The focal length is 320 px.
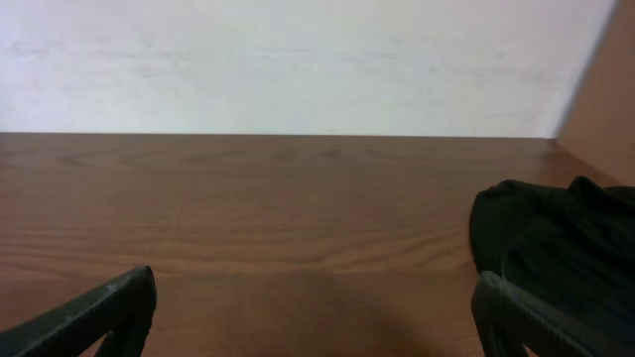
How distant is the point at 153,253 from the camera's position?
1.109ft

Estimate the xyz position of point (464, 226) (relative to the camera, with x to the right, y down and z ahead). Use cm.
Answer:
(18.9, 6.2, 40.3)

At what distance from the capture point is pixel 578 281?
0.29m

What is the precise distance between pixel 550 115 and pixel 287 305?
2.138 ft

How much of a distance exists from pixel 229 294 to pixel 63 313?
0.25 metres

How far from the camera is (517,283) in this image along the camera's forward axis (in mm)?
294

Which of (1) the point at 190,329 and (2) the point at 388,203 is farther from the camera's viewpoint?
(2) the point at 388,203

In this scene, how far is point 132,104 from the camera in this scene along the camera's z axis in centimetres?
57.2

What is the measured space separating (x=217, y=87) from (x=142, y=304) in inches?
20.88

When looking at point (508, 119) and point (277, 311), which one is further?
point (508, 119)

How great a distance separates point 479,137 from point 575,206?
329mm

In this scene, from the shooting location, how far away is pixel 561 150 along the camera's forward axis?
2.053 ft

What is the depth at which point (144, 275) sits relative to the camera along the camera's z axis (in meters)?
0.09

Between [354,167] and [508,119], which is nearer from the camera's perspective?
[354,167]

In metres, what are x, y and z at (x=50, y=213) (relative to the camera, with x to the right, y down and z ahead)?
(-0.319, 0.044, 0.384)

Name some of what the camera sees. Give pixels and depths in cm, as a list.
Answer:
- plain dark garment [561,238]: 32.6 cm

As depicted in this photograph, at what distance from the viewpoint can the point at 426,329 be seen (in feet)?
0.91

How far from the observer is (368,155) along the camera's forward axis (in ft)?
1.85
